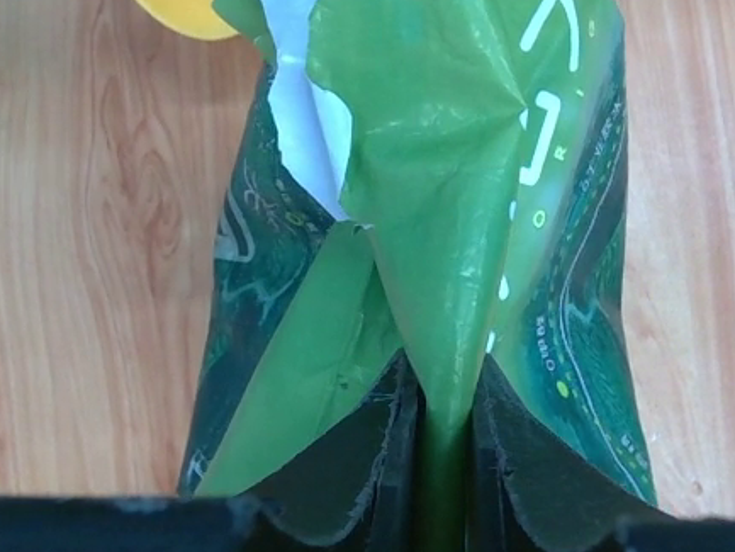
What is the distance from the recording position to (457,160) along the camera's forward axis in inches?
4.58

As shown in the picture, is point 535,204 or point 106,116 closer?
point 535,204

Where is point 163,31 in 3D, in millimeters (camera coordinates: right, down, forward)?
(-88, -107, 332)

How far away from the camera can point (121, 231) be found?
0.33 m

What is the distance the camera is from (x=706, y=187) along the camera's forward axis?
0.978 ft

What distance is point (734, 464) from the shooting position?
0.955ft

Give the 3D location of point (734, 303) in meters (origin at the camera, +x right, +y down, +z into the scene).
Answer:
(0.155, 0.012, 0.294)

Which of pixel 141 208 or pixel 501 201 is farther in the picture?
pixel 141 208

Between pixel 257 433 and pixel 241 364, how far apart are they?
0.05m

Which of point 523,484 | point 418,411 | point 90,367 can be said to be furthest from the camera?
point 90,367

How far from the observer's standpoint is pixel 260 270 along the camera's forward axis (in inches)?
8.20

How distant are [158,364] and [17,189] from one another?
0.10m

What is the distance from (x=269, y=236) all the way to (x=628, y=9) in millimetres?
201

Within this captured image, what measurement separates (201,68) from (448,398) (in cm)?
25.9

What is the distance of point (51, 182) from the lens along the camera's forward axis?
335mm

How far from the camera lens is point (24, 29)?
34.0 cm

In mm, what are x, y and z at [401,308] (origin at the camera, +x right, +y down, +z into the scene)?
(6, 5, 118)

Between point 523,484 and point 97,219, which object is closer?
point 523,484

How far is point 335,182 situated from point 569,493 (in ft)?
0.22

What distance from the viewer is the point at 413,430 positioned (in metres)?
0.10

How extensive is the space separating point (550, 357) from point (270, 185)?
84mm

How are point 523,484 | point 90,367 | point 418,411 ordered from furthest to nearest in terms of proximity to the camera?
point 90,367 > point 418,411 > point 523,484

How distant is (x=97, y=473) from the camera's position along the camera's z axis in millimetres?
326
